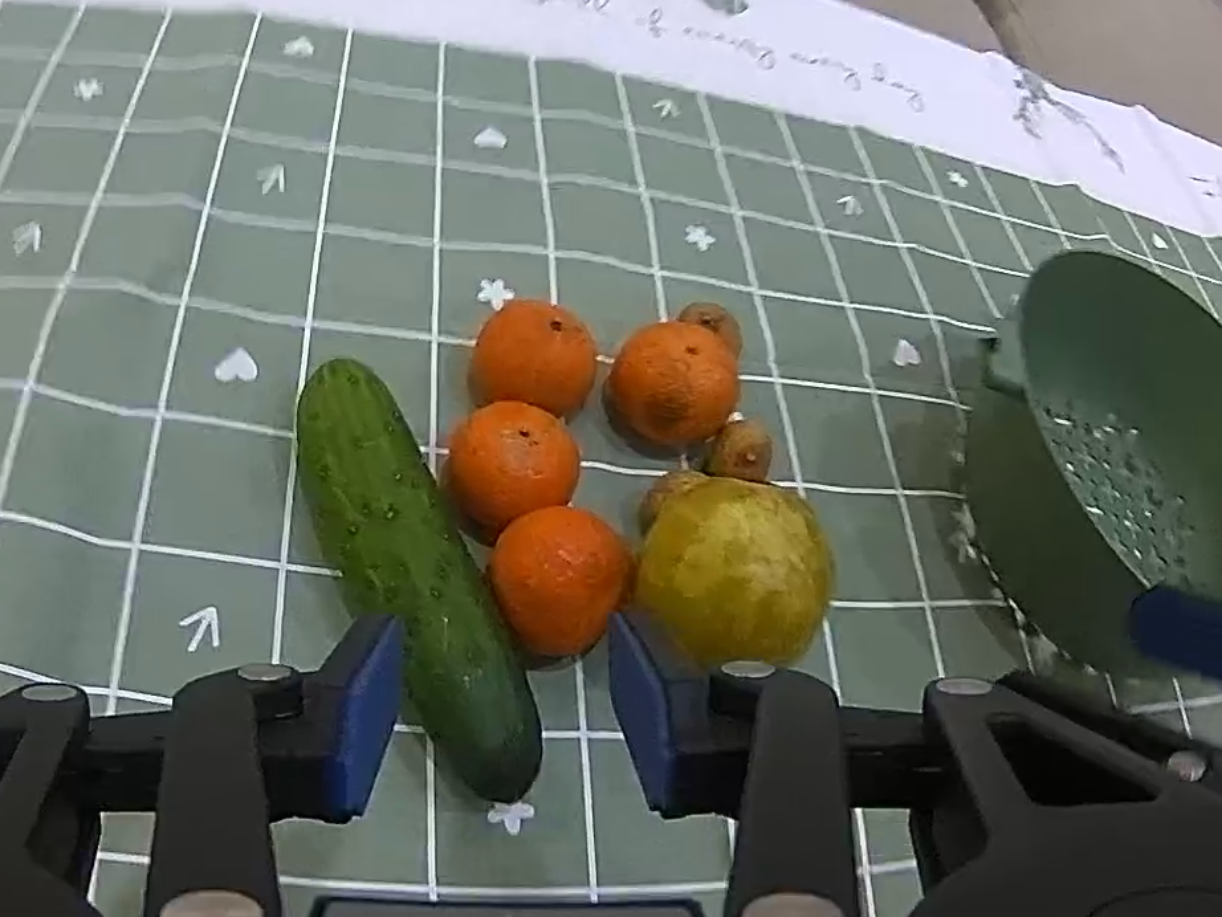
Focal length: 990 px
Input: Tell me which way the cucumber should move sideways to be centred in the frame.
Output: right
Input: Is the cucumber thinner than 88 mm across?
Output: yep
